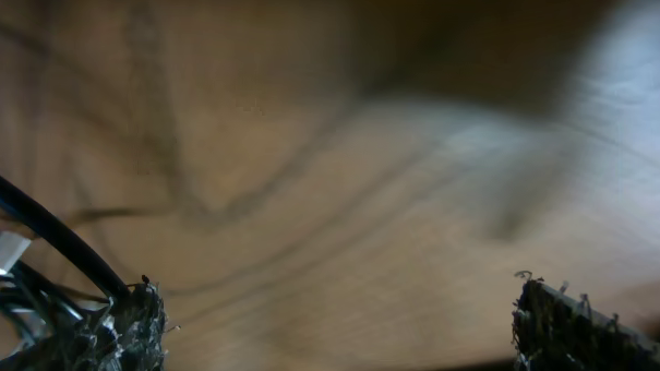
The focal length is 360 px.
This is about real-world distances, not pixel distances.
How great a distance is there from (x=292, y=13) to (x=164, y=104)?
0.144 feet

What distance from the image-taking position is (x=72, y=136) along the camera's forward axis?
0.353 feet

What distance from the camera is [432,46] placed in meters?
0.07

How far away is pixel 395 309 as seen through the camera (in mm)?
147

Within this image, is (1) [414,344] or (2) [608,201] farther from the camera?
(1) [414,344]

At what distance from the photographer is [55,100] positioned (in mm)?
97

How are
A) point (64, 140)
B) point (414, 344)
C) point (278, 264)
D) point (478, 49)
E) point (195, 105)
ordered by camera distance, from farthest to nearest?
point (414, 344) > point (278, 264) > point (64, 140) > point (195, 105) > point (478, 49)

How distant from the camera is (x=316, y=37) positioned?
0.227 ft

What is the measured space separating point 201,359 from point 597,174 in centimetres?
30.7

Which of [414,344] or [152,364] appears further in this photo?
[414,344]

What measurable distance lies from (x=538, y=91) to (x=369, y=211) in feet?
0.17

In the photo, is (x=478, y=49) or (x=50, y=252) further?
(x=50, y=252)

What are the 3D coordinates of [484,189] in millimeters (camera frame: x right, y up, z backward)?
(39, -1, -88)

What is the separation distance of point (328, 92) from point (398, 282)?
0.08m

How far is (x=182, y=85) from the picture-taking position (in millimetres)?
85

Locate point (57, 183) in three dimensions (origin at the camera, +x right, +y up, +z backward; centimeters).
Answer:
(-10.0, 0.1, -12.9)

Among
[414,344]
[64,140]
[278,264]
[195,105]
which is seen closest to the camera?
[195,105]

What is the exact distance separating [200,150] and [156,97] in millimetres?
18

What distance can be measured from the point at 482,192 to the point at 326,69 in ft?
0.16

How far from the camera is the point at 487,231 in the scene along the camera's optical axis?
100 millimetres

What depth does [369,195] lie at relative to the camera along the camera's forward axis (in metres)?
0.10

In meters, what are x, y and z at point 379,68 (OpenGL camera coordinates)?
(0.010, 0.024, -0.071)

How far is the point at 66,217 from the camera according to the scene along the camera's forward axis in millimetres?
148
